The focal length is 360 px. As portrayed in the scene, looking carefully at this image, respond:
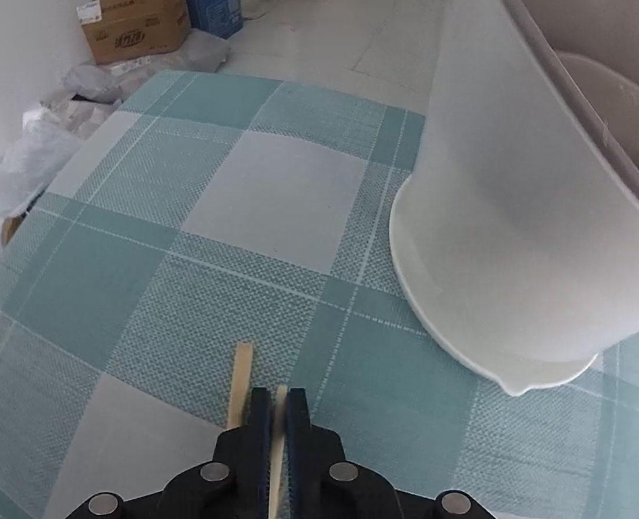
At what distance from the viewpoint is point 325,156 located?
181mm

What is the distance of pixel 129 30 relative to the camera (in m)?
0.727

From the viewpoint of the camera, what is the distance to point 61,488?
0.091m

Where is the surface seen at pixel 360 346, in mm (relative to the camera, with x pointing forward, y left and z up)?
(131, -15, -32)

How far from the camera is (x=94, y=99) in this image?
0.805m

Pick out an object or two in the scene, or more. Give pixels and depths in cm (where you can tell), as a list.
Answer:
- white divided utensil holder (504, 227)
- teal checked tablecloth (164, 274): 14.2 cm

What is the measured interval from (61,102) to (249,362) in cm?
101.0

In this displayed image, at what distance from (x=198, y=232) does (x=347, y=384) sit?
9.1 centimetres

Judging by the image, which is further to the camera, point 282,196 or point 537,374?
point 282,196

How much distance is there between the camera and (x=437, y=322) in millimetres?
118

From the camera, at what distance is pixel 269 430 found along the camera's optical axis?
0.097 meters

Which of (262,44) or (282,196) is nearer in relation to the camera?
(282,196)

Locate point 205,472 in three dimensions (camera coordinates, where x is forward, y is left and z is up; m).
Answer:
(0.070, 0.026, -0.049)

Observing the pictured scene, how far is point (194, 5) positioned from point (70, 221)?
3.518 ft

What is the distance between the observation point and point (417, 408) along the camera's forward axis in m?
0.120

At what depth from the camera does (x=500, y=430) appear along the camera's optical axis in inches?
4.55

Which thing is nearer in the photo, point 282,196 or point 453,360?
point 453,360

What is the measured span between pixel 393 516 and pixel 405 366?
73 millimetres
